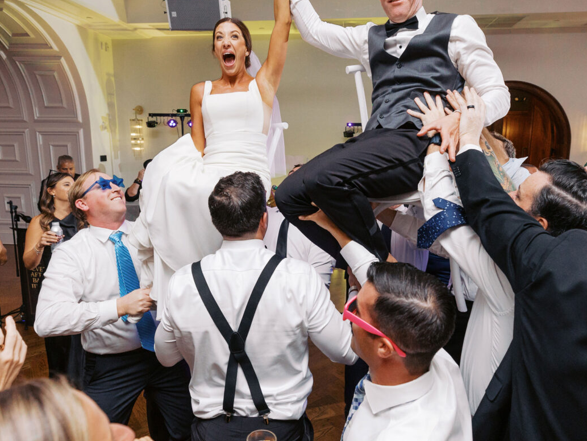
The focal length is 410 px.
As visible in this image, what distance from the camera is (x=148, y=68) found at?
8.24 m

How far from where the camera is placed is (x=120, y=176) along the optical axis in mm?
8591

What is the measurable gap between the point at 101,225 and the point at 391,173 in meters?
1.59

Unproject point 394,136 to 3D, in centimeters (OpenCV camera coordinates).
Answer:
(37, -30, 145)

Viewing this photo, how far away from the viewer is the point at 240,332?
5.10ft

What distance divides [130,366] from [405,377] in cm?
158

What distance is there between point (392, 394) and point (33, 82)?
8214 millimetres

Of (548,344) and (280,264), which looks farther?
(280,264)

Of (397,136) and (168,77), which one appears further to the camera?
(168,77)

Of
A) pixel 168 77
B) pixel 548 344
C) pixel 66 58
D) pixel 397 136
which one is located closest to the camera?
pixel 548 344

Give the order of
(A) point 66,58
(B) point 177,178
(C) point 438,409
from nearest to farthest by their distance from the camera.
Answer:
(C) point 438,409
(B) point 177,178
(A) point 66,58

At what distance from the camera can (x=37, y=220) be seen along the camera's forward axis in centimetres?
336

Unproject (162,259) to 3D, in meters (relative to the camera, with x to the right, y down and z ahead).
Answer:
(-0.58, 0.17, 1.87)

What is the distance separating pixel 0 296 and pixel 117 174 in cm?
393

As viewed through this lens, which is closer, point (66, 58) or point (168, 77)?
point (66, 58)

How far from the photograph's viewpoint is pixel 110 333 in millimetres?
2055

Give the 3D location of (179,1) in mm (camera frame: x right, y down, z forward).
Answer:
(-1160, -2241, 4206)

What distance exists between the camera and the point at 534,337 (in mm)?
894

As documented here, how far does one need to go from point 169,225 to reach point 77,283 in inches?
24.9

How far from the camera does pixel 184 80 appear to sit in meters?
8.20

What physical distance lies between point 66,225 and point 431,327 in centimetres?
284

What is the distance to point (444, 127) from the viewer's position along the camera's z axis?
1.32m

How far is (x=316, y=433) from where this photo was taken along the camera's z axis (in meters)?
2.83
